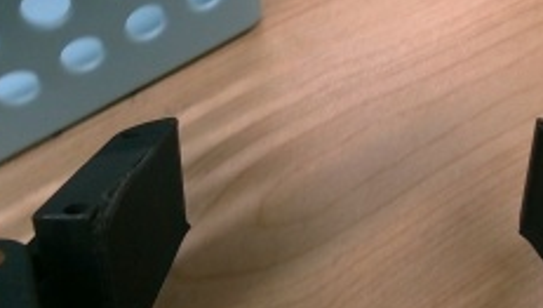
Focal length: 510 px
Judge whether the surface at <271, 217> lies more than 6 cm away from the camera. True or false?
true
